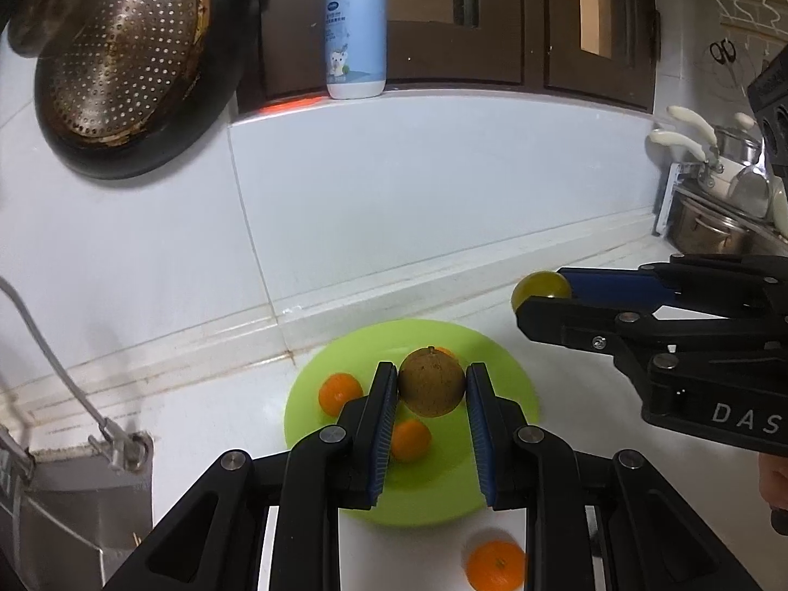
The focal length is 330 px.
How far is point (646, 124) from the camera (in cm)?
44.7
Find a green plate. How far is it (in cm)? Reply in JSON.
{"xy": [439, 488], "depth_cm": 21.2}
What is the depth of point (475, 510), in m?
0.204
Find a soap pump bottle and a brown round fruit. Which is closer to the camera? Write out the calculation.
Soap pump bottle: pixel (345, 27), depth ≈ 22.1 cm
Brown round fruit: pixel (430, 375), depth ≈ 11.3 cm
Depths: 11.3 < 22.1
Answer: brown round fruit
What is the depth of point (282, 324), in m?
0.323
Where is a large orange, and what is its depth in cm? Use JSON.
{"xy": [339, 388], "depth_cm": 25.9}
